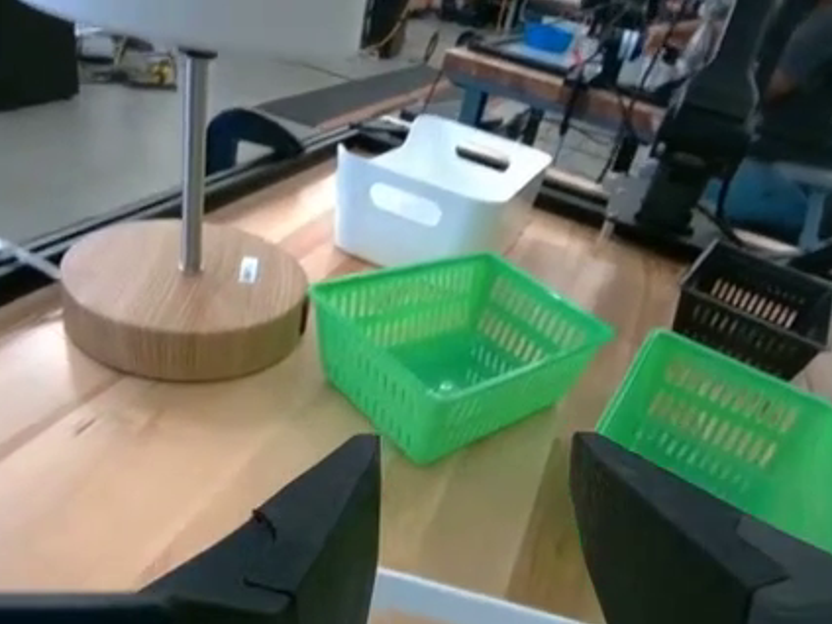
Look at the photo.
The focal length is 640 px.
For the slowest grab of the black basket at 778,336, should the gripper parked at the right or left edge of the picture be used?
(A) left (B) right
Answer:
A
If the black basket at 778,336 were shoved to the left across the picture, would it head toward the edge or the middle?
(A) the middle (B) the edge
Answer:
A
